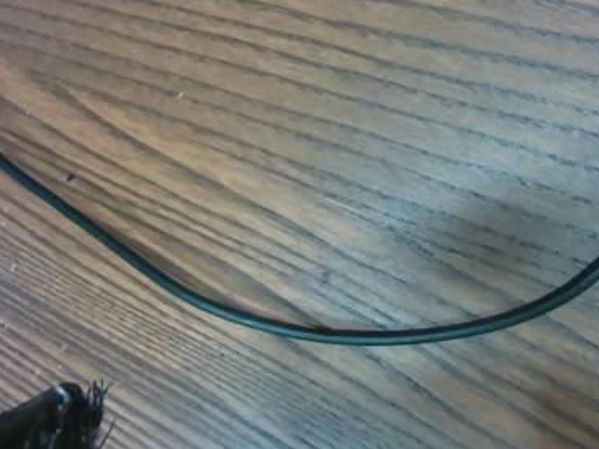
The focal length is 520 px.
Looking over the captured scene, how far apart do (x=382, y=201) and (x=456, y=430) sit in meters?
0.070

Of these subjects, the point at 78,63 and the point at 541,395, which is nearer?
the point at 541,395

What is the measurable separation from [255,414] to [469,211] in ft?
0.301

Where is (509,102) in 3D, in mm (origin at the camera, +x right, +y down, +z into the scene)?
(62, -36, 147)

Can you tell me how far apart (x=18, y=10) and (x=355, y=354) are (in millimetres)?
178

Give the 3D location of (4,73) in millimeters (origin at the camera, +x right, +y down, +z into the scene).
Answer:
(-110, -57, 208)

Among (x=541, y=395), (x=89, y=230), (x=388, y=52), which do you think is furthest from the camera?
(x=89, y=230)

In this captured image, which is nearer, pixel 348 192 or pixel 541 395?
pixel 541 395

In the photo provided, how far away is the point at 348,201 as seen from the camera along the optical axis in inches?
6.34

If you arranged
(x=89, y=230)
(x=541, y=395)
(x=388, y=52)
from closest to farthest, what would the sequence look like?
(x=541, y=395) → (x=388, y=52) → (x=89, y=230)

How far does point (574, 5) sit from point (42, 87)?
18.3 cm

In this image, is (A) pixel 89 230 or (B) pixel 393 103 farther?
(A) pixel 89 230

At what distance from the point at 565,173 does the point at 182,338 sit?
0.130 metres

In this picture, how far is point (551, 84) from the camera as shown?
0.143 m

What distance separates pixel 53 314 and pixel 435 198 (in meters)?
0.139

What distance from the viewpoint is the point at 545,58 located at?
144 millimetres

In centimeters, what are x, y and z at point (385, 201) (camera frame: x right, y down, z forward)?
(2.7, -0.7, 15.7)

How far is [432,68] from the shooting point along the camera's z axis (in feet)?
0.509

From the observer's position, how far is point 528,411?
14.0 cm

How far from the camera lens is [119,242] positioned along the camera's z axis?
0.577 ft

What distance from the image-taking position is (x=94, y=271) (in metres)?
0.190

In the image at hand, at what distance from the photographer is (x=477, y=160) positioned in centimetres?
14.9

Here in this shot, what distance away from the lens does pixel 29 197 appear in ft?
0.659
